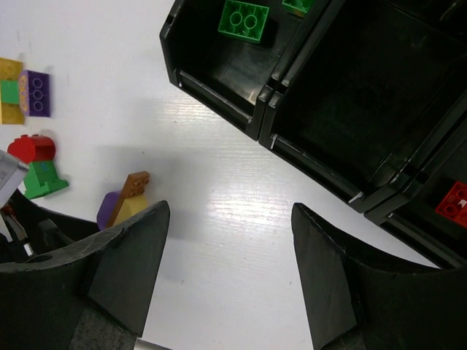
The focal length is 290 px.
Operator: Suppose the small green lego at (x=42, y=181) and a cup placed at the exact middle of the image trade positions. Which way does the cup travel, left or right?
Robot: left
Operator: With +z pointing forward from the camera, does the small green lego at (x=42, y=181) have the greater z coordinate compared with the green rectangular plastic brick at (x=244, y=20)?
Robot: yes
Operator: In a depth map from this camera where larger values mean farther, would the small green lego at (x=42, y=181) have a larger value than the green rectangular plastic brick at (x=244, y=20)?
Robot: yes
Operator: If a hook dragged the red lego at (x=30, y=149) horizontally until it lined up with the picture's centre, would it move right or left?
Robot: right
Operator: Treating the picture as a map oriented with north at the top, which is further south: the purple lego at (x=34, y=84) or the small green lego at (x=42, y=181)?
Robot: the small green lego
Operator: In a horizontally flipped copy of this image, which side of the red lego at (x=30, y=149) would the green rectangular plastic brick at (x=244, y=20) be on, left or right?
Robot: left
